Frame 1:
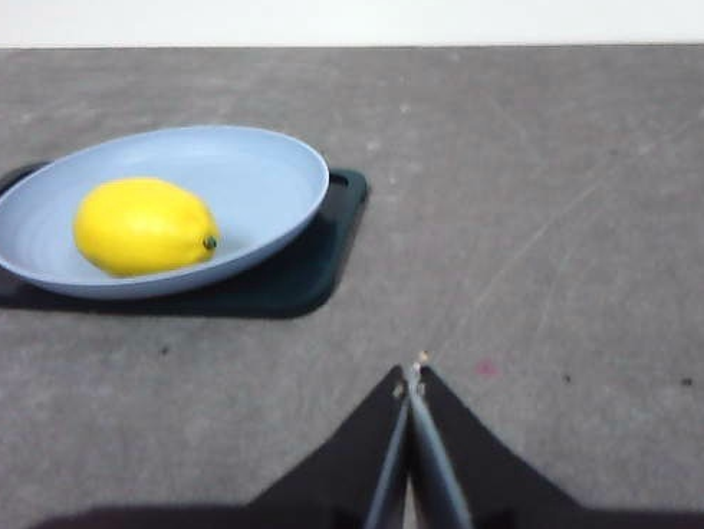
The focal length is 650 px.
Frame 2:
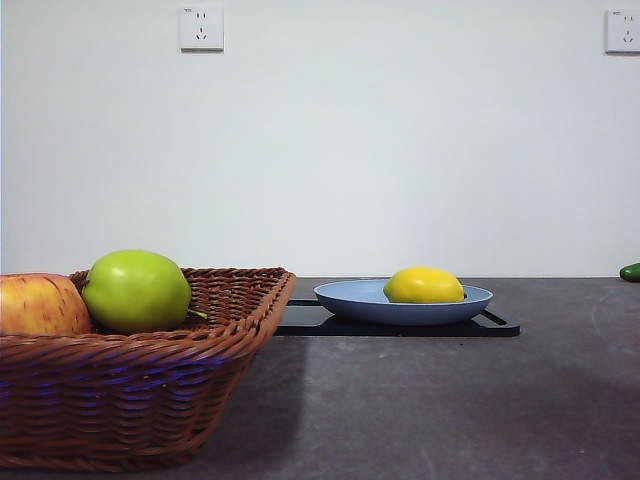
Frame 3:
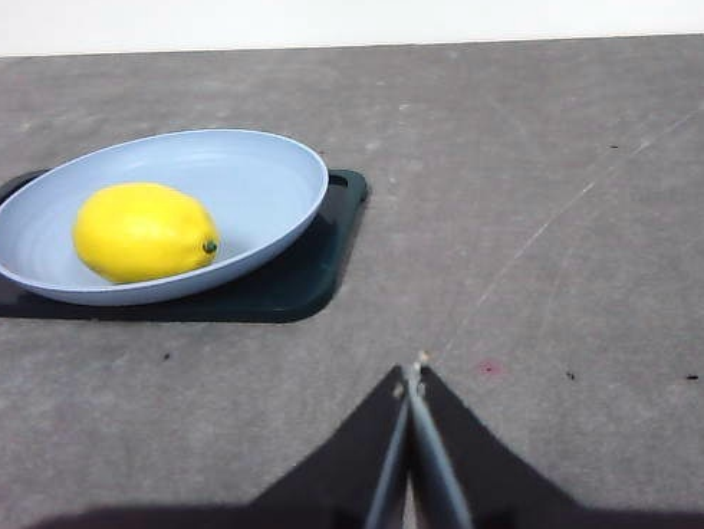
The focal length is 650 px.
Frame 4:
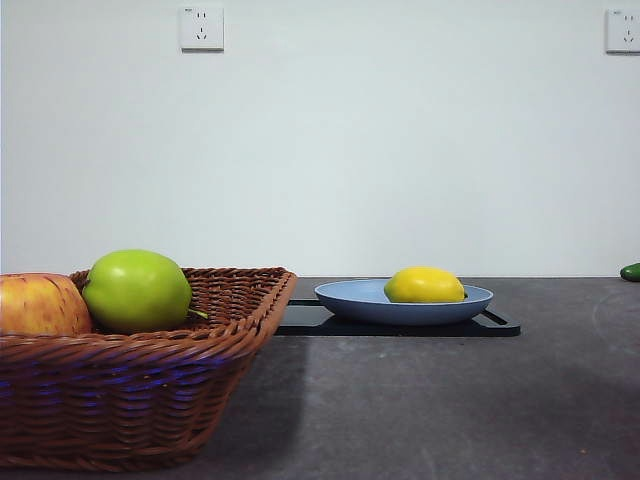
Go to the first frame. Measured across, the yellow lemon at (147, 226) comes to 70 millimeters.
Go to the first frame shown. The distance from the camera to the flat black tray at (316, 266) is 372 millimeters.
